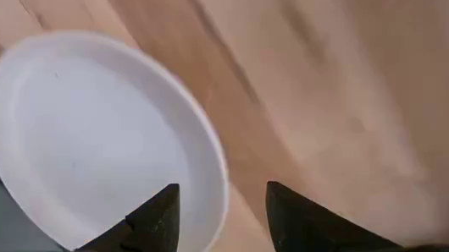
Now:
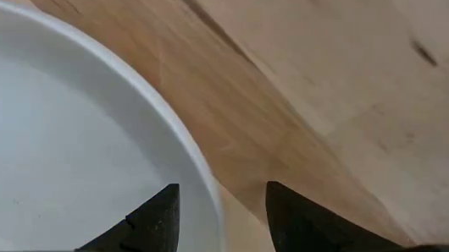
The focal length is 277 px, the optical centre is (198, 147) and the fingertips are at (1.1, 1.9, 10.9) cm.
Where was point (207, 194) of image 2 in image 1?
[222, 188]
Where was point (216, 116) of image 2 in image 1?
[235, 132]
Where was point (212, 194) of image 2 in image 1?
[225, 188]
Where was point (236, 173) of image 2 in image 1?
[245, 176]
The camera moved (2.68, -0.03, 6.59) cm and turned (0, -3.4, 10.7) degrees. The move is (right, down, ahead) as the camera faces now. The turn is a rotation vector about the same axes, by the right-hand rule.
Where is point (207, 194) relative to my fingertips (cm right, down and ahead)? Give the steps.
In image 1: (222, 188)
Lens distortion: small
With the camera's turn undone = (222, 188) rotated by (0, 3.4, -10.7) degrees = (246, 182)
Parallax in x = 246 - 207 = 39 px
Pixels from centre = 246 - 198 = 48 px
Depth = (focal length * move right - pixels from centre * move ahead) / parallax = (277 * 2.68 - 48 * 6.59) / 39 = (742.36 - 316.32) / 39 = 426.04 / 39 = 10.9 cm
Right of the camera = (x - centre x) * depth / focal length = (207 - 198) * 10.9 / 277 = 0.4 cm
Down from the camera = (y - centre y) * depth / focal length = (194 - 147) * 10.9 / 277 = 1.8 cm
Offset = (right, down, depth) - fingertips = (0.4, 1.8, 10.9) - (1.1, 1.9, 10.9) = (-0.7, -0.1, 0.0) cm
Is that point where the fingertips would close? yes
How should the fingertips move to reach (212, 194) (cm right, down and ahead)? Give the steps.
In image 1: (225, 188)
Lens distortion: small
With the camera's turn undone = (225, 188) rotated by (0, 3.4, -10.7) degrees = (249, 181)
Parallax in x = 249 - 212 = 37 px
Pixels from centre = 249 - 198 = 51 px
Depth = (focal length * move right - pixels from centre * move ahead) / parallax = (277 * 2.68 - 51 * 6.59) / 37 = (742.36 - 336.09) / 37 = 406.27 / 37 = 11.0 cm
Right of the camera = (x - centre x) * depth / focal length = (212 - 198) * 11.0 / 277 = 0.6 cm
Down from the camera = (y - centre y) * depth / focal length = (194 - 147) * 11.0 / 277 = 1.9 cm
Offset = (right, down, depth) - fingertips = (0.6, 1.9, 11.0) - (1.1, 1.9, 10.9) = (-0.5, 0.0, 0.1) cm
Is that point where the fingertips would close? yes
